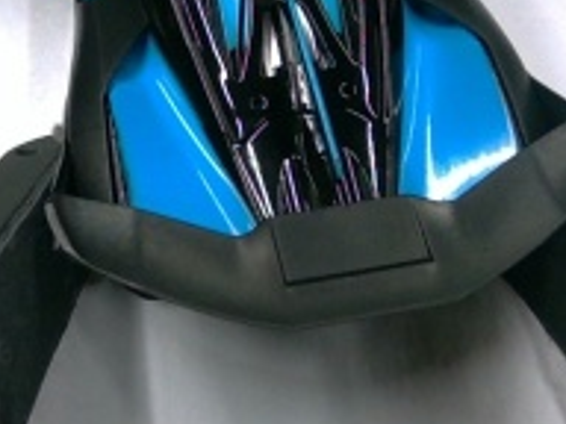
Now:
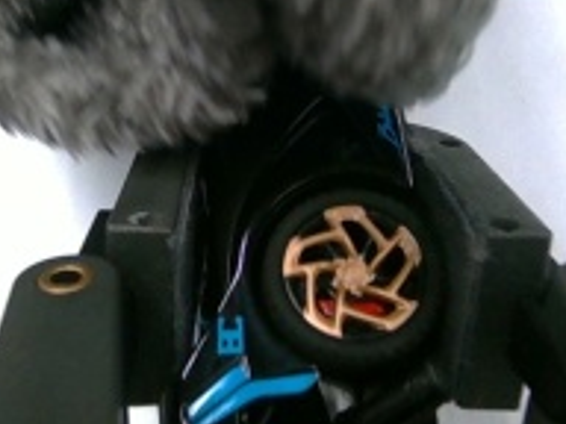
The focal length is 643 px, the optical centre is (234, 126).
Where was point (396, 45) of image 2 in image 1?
moved
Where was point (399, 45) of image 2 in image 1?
moved
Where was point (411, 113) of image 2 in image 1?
out of view
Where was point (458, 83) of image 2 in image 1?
out of view
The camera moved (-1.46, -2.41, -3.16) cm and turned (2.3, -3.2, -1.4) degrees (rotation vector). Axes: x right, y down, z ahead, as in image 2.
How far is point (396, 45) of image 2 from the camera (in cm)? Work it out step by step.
Match in image 1: it moved, so can't triangulate
Estimated depth ≈ 7.2 cm
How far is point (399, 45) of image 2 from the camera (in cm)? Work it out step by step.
Match in image 1: it moved, so can't triangulate
Estimated depth ≈ 7.2 cm
